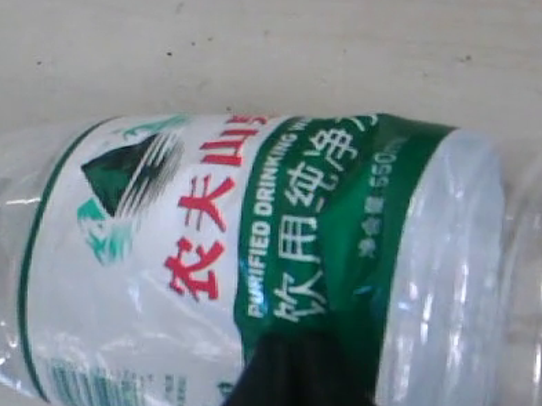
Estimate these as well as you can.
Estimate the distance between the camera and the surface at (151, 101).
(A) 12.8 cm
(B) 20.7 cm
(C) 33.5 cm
(B) 20.7 cm
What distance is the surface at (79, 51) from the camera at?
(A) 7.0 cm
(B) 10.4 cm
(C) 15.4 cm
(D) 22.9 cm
(D) 22.9 cm
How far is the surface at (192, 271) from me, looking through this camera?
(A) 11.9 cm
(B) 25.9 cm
(A) 11.9 cm
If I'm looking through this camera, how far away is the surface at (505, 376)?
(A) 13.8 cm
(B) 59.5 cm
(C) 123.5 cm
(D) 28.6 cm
(A) 13.8 cm
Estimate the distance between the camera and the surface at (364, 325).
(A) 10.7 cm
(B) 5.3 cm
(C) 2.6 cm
(A) 10.7 cm
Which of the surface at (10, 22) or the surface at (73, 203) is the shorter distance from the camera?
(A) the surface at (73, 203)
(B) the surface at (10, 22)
(A) the surface at (73, 203)
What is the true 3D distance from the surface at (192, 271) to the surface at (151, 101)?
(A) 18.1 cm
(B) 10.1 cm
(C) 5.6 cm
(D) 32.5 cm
(B) 10.1 cm
